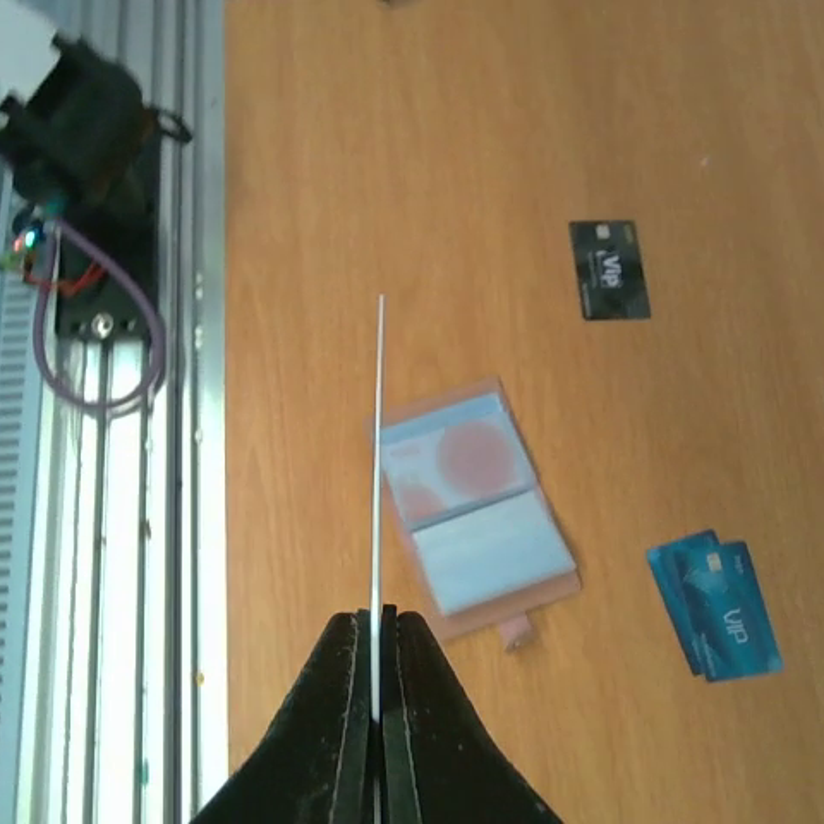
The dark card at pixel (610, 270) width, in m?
Somewhere near 0.053 m.
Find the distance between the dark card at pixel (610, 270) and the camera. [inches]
Its depth is about 20.4 in.
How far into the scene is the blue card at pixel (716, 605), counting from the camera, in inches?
Estimated at 17.8 in.
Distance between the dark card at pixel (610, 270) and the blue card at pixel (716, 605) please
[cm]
About 25.3 cm, straight-line.
